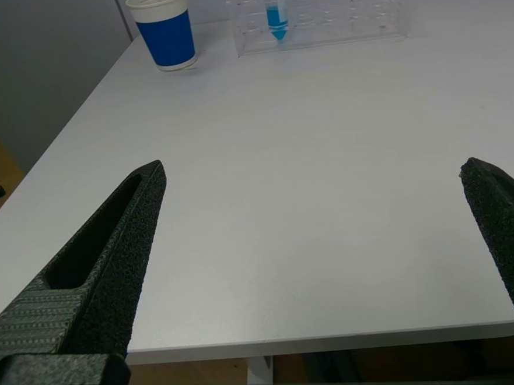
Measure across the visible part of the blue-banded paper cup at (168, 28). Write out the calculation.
Physical size ≈ 6.6 cm
Edge pixels: (139, 33), (190, 25)
Size in pixels = √((190 - 139)² + (33 - 25)²) = 52 px
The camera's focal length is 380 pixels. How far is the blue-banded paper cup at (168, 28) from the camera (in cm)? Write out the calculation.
Depth = focal length × physical size / size in pixels = 380 × 6.6 / 52 = 48.2 cm
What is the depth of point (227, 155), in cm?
35.7
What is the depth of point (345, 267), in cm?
25.0
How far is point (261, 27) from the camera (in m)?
0.542
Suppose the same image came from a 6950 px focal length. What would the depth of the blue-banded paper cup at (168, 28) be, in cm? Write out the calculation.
Depth = focal length × physical size / size in pixels = 6950 × 6.6 / 52 = 882.1 cm
